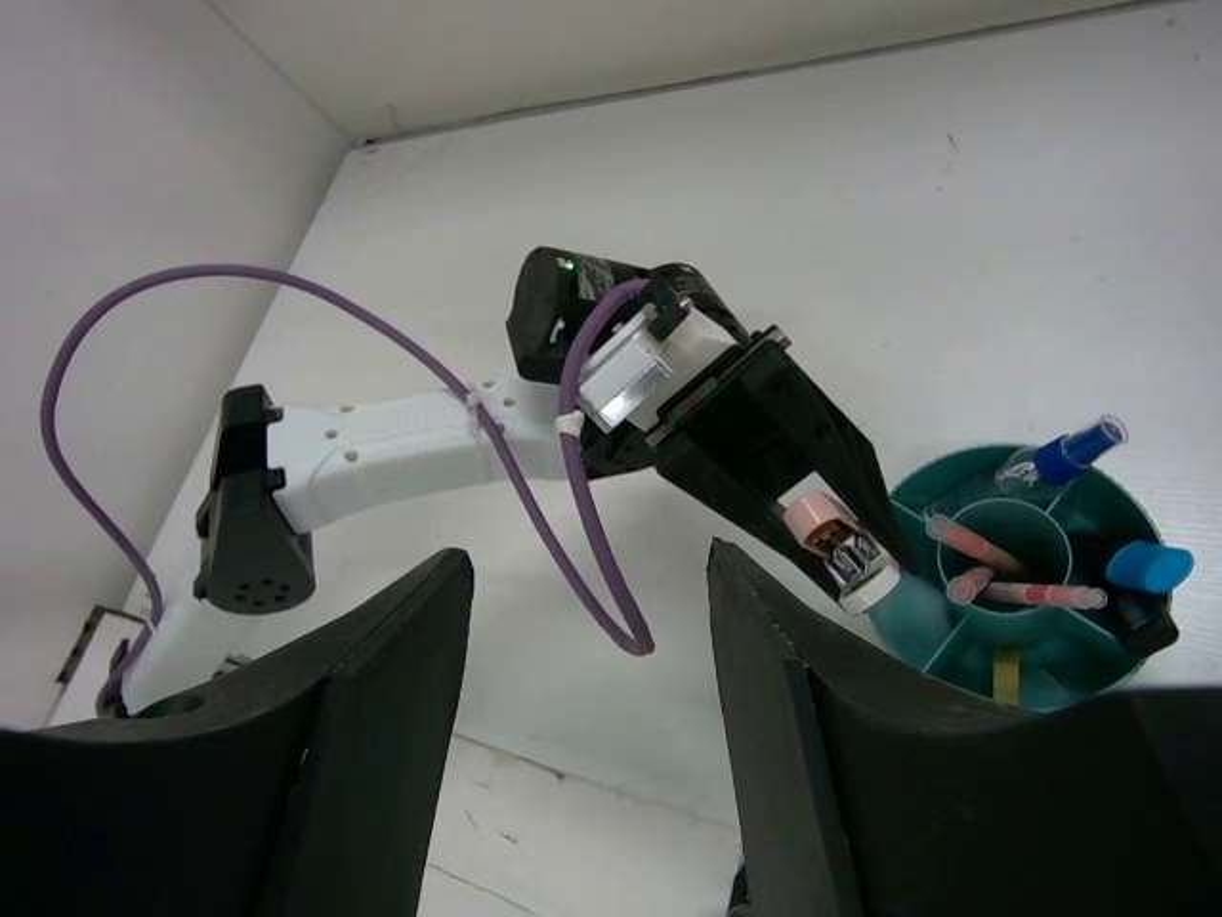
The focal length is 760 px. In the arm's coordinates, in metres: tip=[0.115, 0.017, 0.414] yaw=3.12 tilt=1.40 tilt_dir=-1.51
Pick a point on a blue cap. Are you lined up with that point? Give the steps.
Blue cap: pixel (1152, 568)
Spot straight below the gripper: (891, 776)
Offset right in the image ≈ 0.148 m
Offset up in the image ≈ 0.070 m
Image right, in the arm's axes = (cos(yaw), sin(yaw)) = (cos(3.12), sin(3.12)) = (-1.000, 0.022)
Image up, in the arm's axes = (-sin(yaw), cos(yaw)) = (-0.022, -1.000)
Move = offset right × image right + offset up × image up = 0.148 × (-1.000, 0.022) + 0.070 × (-0.022, -1.000) = (-0.150, -0.067) m
New position = tip + move = (0.115, 0.017) + (-0.150, -0.067) = (-0.035, -0.050) m
Length of the move = √((-0.150)² + (-0.067)²) = 0.164 m
Lined up (within 0.02 m)? 0.164 ≥ 0.02, so no
